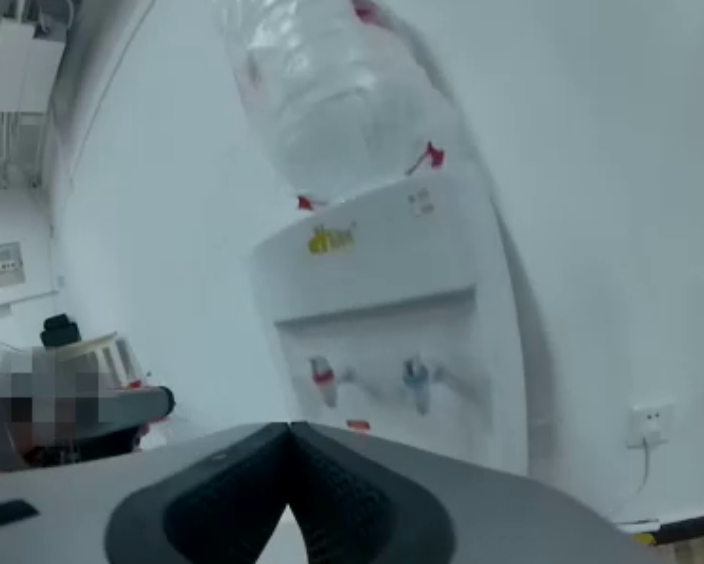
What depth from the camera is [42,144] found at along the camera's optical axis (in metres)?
1.891

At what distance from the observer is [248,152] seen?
68.9cm

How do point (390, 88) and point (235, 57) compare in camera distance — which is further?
point (235, 57)

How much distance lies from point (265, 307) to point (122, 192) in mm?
1385

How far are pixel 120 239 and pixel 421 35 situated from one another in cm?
160.1

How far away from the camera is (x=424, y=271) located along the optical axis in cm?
25.5

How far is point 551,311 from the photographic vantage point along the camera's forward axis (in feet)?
1.503

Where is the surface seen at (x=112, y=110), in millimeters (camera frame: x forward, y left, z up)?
(1066, 1249, 954)

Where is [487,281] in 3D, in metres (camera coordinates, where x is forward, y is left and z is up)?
(0.237, -0.114, 0.001)

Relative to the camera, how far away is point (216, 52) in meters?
0.670

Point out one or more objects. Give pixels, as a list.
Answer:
- dispenser [379, 313]

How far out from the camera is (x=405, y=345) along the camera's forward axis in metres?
0.316

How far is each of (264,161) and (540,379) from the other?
769mm

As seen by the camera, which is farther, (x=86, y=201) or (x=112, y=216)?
(x=86, y=201)

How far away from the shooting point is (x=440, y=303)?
27.8cm

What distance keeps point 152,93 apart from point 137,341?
132.9cm

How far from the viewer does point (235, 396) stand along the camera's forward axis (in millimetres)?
930

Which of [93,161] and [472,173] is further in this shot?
[93,161]
